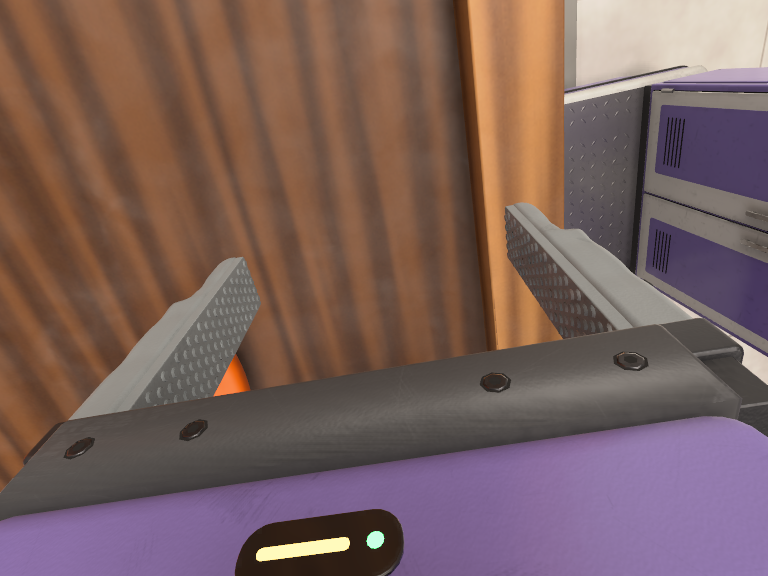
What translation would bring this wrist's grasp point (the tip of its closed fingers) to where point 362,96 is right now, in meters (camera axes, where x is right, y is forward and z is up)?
(-0.012, 0.127, 0.126)

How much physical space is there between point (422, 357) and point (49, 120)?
345 millimetres

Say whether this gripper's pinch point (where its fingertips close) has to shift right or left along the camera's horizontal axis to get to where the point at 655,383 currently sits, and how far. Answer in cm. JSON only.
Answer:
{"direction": "right", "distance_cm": 4.2}

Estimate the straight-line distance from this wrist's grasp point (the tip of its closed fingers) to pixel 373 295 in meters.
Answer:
0.199

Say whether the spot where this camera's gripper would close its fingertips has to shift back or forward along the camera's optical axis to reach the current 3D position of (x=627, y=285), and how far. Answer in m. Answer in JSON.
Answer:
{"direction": "back", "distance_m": 0.081}

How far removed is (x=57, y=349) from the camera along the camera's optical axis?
36.0 cm

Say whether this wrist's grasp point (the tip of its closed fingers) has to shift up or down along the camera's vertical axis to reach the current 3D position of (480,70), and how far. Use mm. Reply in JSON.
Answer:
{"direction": "up", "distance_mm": 133}

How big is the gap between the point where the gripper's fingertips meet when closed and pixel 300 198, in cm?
17.4

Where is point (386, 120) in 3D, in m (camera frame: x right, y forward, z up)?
(0.002, 0.322, 0.125)

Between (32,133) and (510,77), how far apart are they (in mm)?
327

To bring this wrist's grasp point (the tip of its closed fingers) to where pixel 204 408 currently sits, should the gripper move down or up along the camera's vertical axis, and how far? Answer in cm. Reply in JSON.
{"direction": "down", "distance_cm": 3.5}

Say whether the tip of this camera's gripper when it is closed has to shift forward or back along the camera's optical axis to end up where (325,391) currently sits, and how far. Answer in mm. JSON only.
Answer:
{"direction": "back", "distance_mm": 111}

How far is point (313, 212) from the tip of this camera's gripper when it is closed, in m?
0.173

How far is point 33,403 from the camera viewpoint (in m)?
0.378

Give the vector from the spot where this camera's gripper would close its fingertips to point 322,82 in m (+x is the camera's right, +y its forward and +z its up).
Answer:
(-0.040, 0.120, 0.132)

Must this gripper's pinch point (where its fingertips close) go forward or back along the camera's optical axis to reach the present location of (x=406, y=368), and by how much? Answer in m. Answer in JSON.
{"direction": "back", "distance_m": 0.110}

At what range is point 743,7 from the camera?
3.736 feet

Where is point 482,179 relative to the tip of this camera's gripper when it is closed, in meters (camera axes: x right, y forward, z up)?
(0.077, 0.137, 0.068)

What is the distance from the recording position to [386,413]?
0.067 m

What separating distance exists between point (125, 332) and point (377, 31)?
31.0 centimetres
